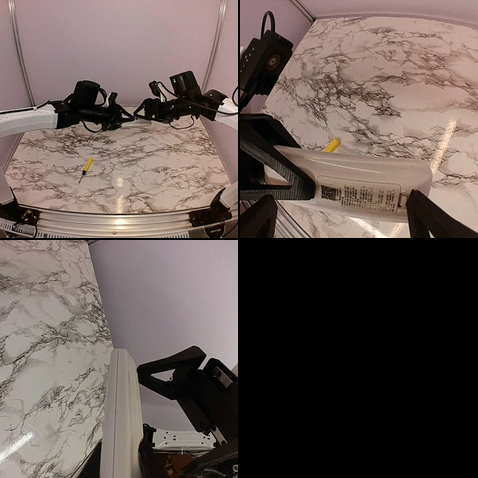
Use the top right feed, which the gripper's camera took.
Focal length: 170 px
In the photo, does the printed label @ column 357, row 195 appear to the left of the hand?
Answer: No
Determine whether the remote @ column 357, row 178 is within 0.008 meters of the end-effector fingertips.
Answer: No
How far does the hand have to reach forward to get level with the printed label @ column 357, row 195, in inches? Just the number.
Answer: 0.4
